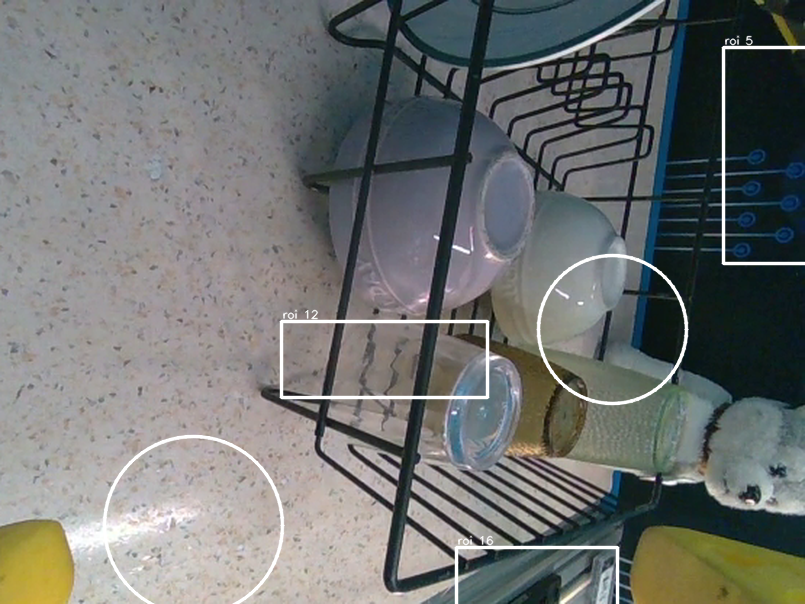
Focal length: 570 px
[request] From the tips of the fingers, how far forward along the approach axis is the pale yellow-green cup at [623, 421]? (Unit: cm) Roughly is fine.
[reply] Roughly 22 centimeters
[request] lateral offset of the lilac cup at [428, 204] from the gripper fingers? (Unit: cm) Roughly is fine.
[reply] Right by 3 centimeters
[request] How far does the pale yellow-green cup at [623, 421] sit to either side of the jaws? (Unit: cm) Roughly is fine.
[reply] Right by 17 centimeters
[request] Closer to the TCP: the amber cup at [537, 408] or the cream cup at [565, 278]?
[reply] The amber cup
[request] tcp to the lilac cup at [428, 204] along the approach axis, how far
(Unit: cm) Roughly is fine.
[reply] Roughly 18 centimeters
